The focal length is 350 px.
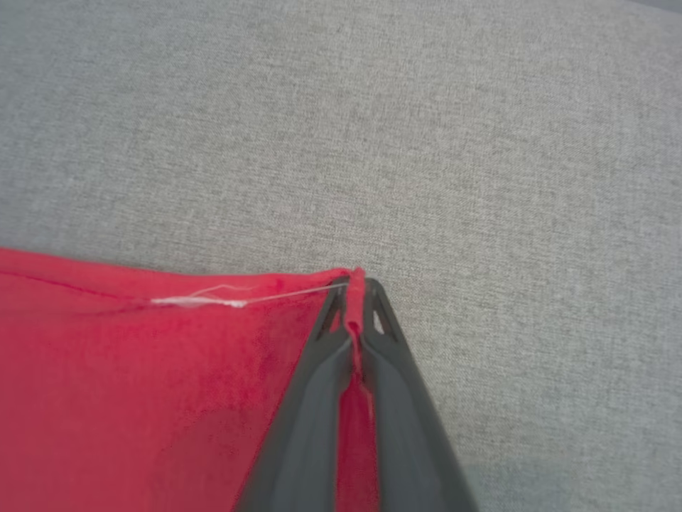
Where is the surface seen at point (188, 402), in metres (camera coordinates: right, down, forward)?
(-0.053, 0.050, 0.120)

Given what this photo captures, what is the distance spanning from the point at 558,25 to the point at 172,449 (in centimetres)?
24.3

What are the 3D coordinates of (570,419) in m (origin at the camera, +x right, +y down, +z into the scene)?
(0.084, 0.060, 0.126)

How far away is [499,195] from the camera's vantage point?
14.2cm

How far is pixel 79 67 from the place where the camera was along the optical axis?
14.6 cm

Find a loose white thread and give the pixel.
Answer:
(201,301)

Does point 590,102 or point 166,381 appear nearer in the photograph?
point 166,381

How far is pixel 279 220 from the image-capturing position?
13.7 centimetres

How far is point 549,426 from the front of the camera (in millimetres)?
125

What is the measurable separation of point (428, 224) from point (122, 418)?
131 mm

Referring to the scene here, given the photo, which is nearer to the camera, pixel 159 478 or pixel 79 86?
pixel 159 478

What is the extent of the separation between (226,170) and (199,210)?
0.064ft

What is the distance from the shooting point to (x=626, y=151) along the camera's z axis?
149 mm

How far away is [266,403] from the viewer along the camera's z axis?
11.9 centimetres

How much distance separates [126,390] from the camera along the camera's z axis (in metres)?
0.120

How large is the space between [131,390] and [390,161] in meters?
0.129

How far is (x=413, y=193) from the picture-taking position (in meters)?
0.141
